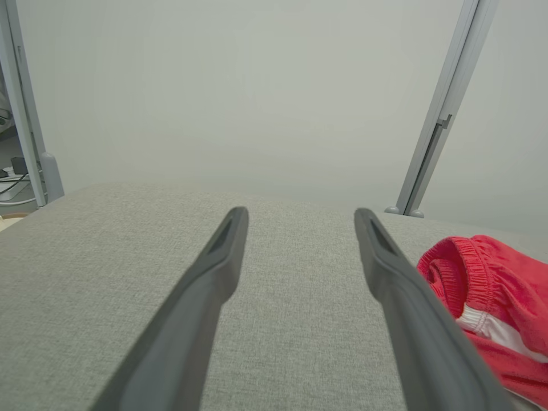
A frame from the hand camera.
nearer item, pixel (86, 331) vs pixel (101, 80):
pixel (86, 331)
pixel (345, 129) observed depth:
0.66 m
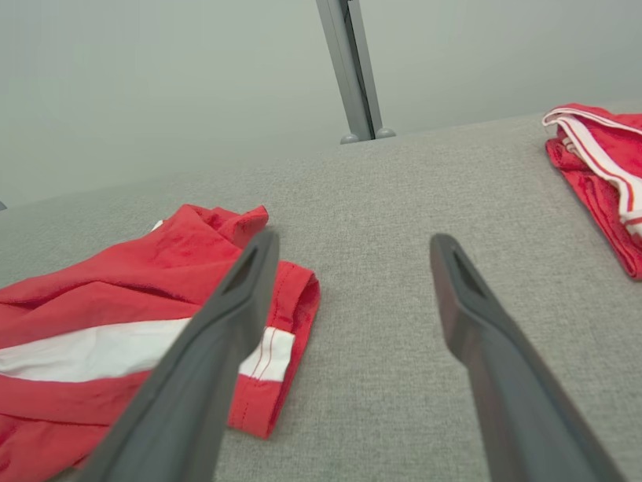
nearer item, pixel (37, 15) vs pixel (385, 464):
pixel (385, 464)
pixel (377, 257) observed depth:
0.27 m
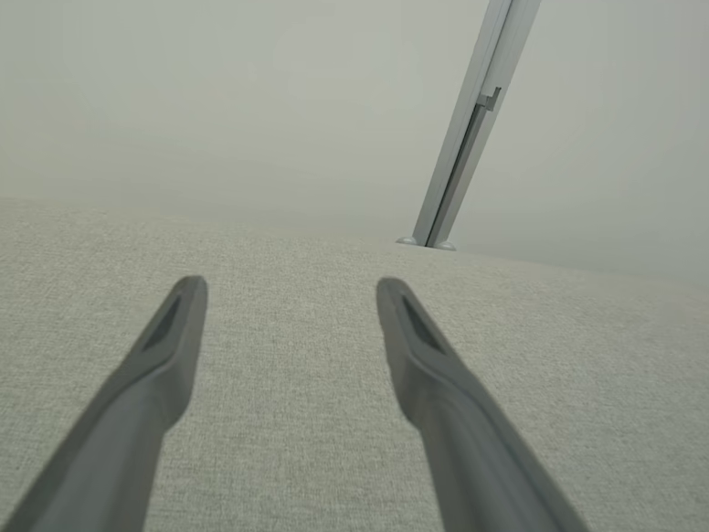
nearer item, pixel (514, 285) vs pixel (273, 318):
pixel (273, 318)
pixel (566, 441) observed depth:
0.27 m
